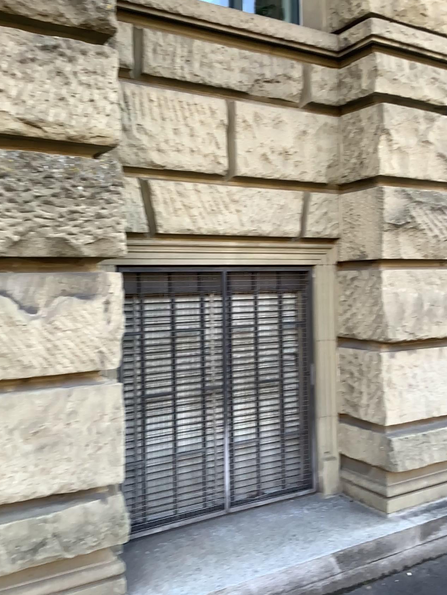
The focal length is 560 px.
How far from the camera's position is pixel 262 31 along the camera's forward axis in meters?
3.38

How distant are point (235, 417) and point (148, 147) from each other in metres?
1.79

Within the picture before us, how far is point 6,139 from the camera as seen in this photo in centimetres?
240

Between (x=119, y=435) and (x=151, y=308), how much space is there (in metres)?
0.96

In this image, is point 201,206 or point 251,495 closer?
point 201,206

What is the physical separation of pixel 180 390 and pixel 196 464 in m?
0.48

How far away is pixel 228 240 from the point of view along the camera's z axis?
334cm

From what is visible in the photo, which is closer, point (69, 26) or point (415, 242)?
point (69, 26)

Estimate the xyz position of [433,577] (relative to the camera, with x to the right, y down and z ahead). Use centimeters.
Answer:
(118, 157, 322)

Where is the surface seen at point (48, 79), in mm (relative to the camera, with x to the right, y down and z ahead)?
(-747, -932, 2355)

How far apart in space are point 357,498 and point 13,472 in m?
2.23

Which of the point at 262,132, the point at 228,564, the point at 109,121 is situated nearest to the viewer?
the point at 109,121

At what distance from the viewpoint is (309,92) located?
3.59 meters

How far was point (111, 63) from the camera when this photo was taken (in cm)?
254

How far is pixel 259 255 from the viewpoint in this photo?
137 inches

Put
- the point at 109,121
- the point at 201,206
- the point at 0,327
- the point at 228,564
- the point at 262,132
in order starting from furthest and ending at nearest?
the point at 262,132 → the point at 201,206 → the point at 228,564 → the point at 109,121 → the point at 0,327

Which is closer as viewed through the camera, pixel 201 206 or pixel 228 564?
pixel 228 564

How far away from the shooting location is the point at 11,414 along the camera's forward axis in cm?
230

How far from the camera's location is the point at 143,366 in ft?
10.9

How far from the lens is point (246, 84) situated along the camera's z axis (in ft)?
11.1

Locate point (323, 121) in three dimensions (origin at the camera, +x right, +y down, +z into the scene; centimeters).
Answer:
(65, -115, 363)

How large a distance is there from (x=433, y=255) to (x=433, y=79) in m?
1.23

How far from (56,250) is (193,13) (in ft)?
5.52
